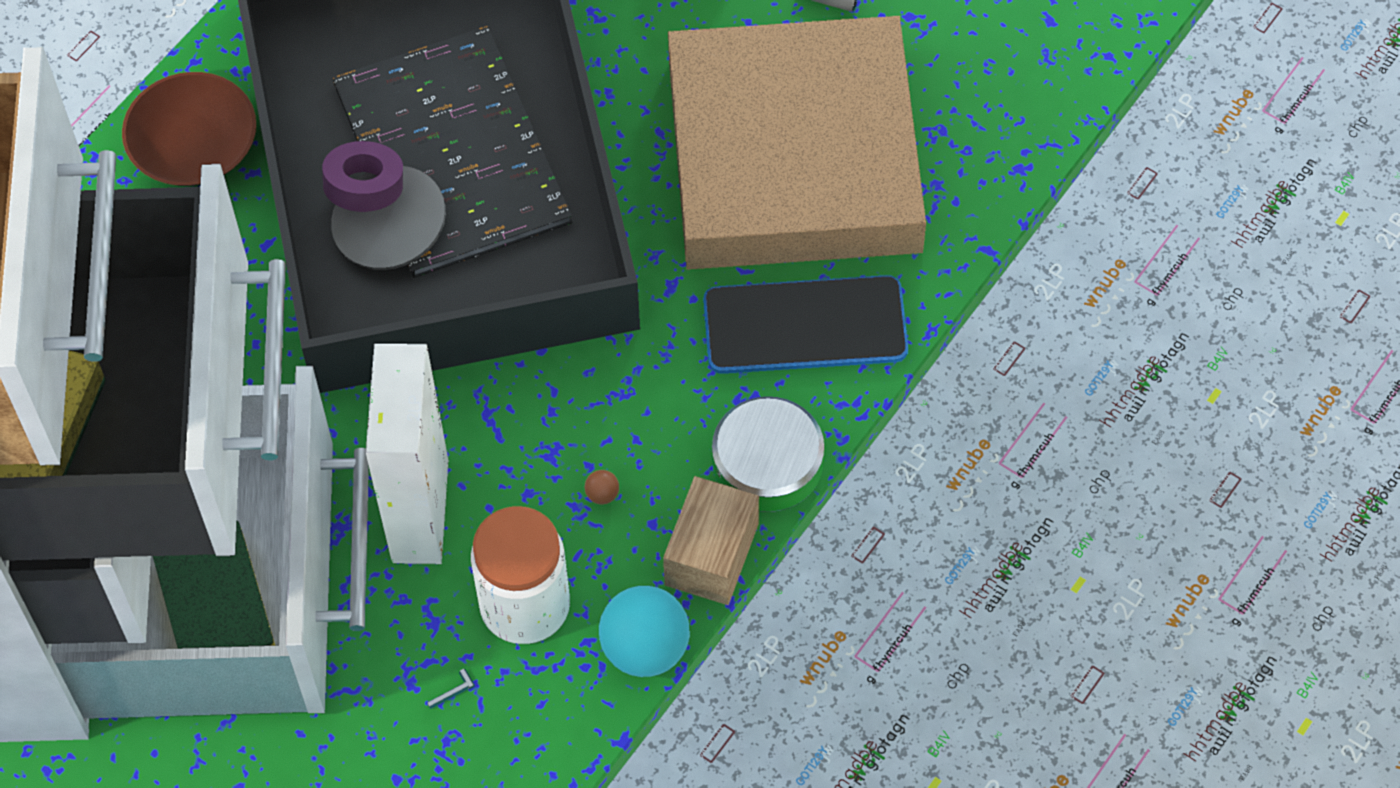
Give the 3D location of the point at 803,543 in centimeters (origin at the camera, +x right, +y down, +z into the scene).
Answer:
(11.1, 16.0, 328.9)

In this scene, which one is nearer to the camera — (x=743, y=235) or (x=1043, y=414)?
(x=743, y=235)

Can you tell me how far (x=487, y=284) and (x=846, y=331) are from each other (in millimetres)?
287

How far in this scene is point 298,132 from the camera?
2.498m

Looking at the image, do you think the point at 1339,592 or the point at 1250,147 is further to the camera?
the point at 1250,147

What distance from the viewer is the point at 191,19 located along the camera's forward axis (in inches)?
142.16

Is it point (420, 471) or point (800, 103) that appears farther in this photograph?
point (800, 103)

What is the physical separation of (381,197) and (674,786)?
0.960 metres

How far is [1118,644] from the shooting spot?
3.231 metres

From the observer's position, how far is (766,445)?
2326 millimetres

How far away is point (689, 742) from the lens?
3.186 metres

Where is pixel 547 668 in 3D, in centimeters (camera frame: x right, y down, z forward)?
(-11.3, 20.4, 228.1)

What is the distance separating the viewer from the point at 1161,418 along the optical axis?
335.4 centimetres

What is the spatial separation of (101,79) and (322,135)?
1156mm

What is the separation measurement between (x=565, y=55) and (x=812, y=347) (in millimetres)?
341

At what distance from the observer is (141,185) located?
2.479 meters

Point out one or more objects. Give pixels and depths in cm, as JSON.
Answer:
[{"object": "box", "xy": [407, 453], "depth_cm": 215.5}]

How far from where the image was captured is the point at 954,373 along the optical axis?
3.383 meters
